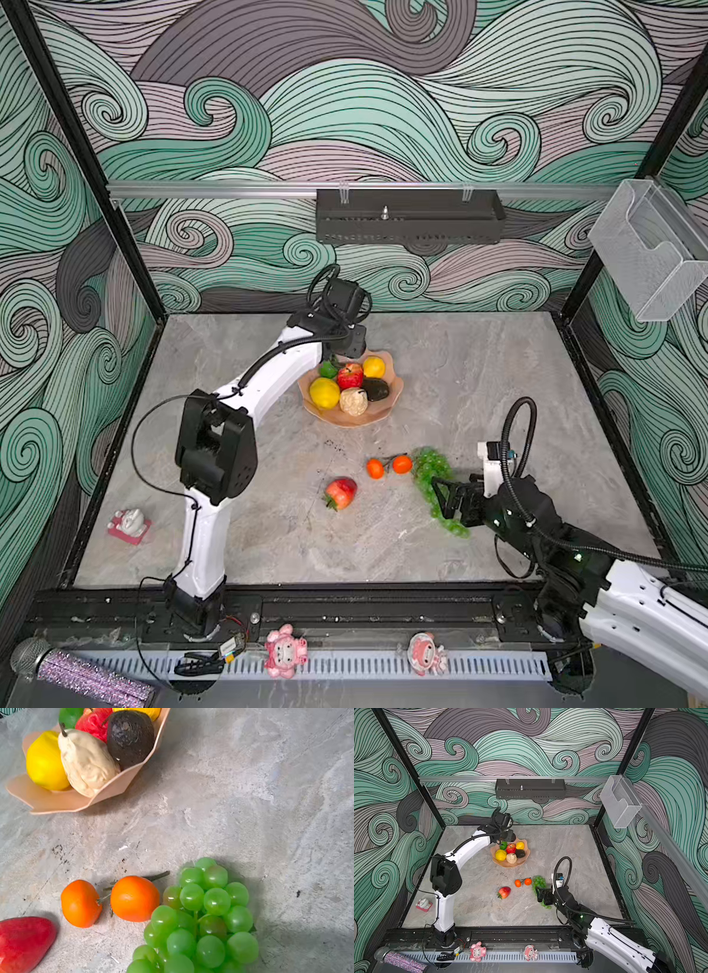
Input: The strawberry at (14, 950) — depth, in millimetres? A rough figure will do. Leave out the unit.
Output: 218
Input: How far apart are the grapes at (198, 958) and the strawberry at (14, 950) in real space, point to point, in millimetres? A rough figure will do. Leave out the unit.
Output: 182
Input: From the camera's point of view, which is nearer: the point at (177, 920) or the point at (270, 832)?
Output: point at (177, 920)
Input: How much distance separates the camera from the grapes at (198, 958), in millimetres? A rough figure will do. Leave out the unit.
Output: 150
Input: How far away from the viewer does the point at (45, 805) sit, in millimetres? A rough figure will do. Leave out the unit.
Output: 314
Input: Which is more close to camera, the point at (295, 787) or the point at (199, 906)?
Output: point at (199, 906)
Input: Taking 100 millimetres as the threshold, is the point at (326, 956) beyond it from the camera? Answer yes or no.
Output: yes
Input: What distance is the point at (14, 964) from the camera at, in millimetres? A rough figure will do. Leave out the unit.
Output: 217
